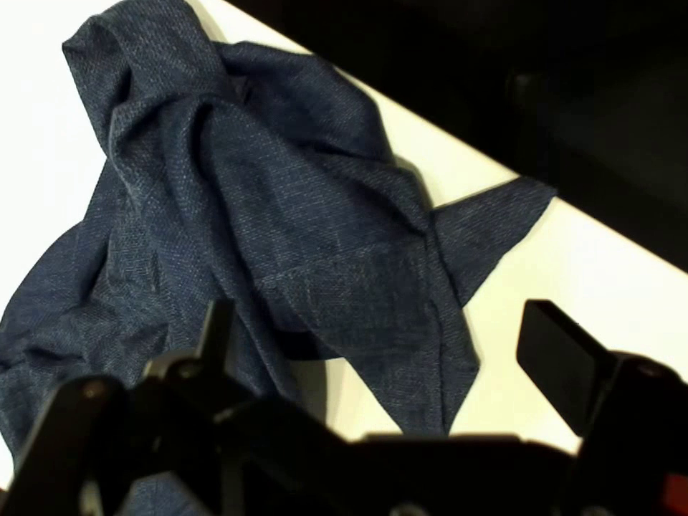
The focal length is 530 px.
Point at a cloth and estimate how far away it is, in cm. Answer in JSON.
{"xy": [316, 201], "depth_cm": 44.5}
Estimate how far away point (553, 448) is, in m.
0.09
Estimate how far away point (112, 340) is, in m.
0.61
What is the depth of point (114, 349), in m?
0.61
